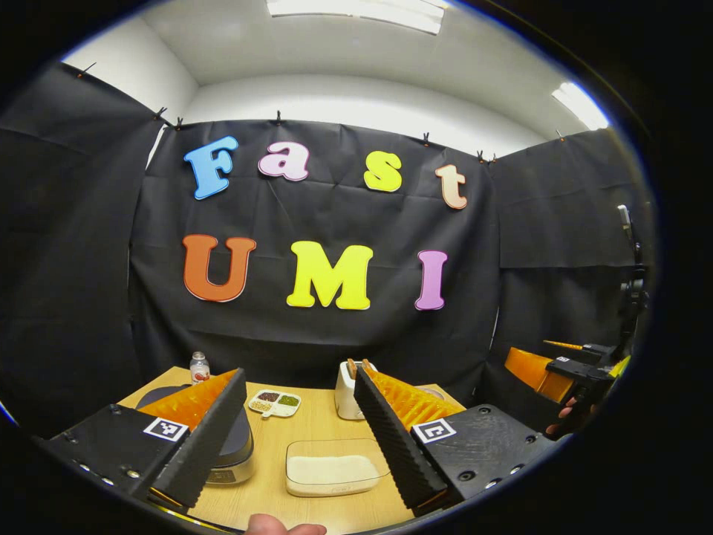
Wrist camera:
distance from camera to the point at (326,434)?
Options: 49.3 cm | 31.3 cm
49.3 cm

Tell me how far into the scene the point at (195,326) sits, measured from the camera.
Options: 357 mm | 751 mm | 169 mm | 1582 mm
751 mm

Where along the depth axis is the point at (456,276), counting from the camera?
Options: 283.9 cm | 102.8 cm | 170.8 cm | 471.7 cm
102.8 cm

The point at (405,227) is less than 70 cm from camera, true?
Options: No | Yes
No

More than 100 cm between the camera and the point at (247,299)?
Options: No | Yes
No

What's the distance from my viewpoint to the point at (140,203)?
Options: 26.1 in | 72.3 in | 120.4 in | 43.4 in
26.1 in

